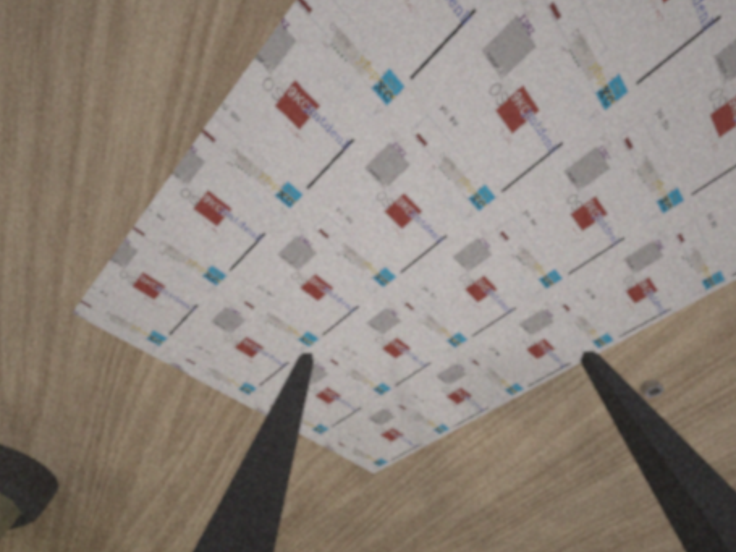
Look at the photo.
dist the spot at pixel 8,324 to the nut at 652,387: 34.6 cm.
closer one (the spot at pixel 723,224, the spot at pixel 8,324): The spot at pixel 723,224.
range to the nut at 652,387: 19.9 cm.
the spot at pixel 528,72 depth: 12.2 cm.
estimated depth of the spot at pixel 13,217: 15.9 cm.
